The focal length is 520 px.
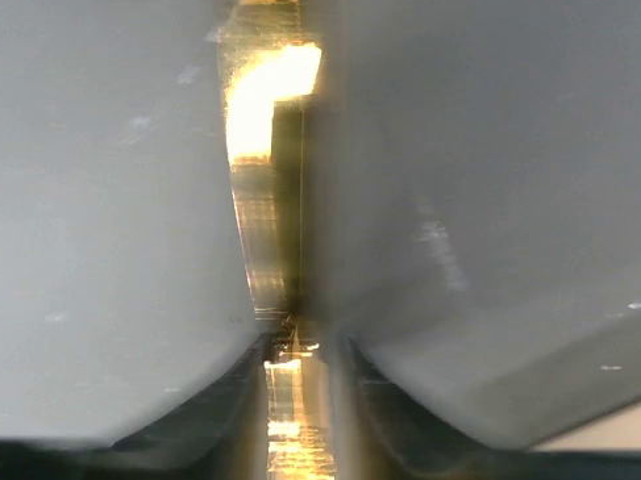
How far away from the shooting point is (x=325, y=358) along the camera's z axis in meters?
0.15

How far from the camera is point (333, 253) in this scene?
13.8 centimetres

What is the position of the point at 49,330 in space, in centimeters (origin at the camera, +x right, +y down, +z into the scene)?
(-8.1, 2.7, 15.2)

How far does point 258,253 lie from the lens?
13.9 cm

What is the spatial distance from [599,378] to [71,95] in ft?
0.54

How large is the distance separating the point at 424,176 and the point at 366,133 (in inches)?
0.71

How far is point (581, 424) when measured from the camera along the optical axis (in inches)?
6.15

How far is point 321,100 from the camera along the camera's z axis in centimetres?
12.4

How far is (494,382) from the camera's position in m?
0.15

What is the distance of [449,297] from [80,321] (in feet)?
0.35

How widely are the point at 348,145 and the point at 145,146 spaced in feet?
0.17

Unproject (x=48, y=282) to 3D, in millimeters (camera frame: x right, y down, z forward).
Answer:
(-78, 12, 145)

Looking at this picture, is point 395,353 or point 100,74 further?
point 395,353

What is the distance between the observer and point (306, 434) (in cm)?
15.1

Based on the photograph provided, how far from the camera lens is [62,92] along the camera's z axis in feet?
0.41

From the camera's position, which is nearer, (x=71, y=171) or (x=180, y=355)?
(x=71, y=171)

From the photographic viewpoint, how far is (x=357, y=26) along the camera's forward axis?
117mm

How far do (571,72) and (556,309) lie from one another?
0.204 ft

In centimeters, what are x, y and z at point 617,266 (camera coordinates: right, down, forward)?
(7.9, 0.7, 13.6)

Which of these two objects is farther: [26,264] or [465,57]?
[26,264]

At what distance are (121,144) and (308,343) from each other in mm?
73
